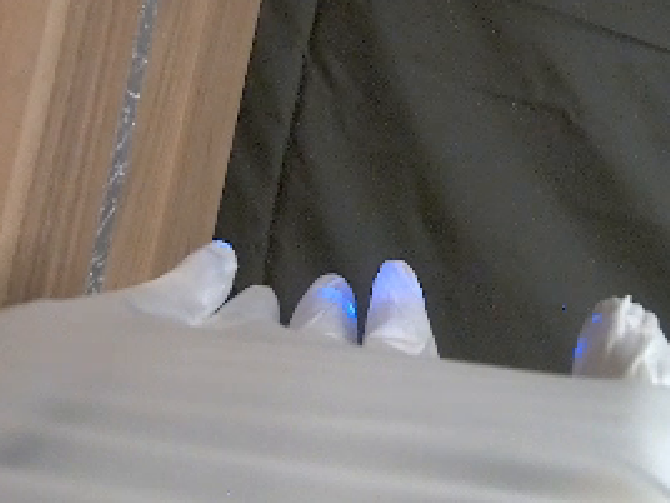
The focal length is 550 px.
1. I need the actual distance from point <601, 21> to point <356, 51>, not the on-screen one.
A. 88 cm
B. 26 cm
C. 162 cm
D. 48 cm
B
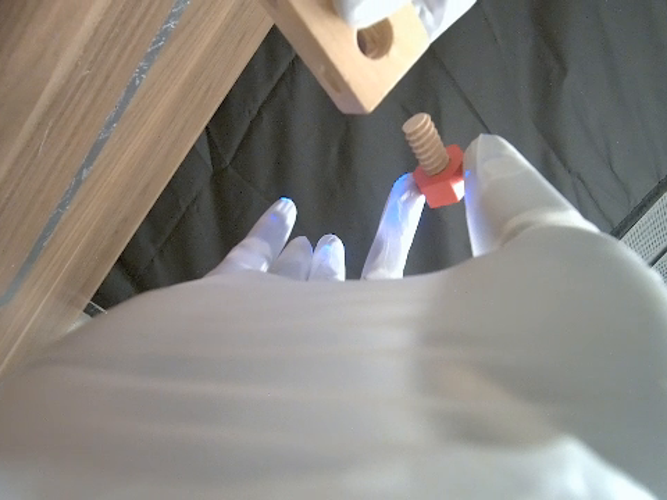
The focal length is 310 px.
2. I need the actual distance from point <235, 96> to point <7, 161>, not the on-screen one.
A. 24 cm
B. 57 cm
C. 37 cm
C
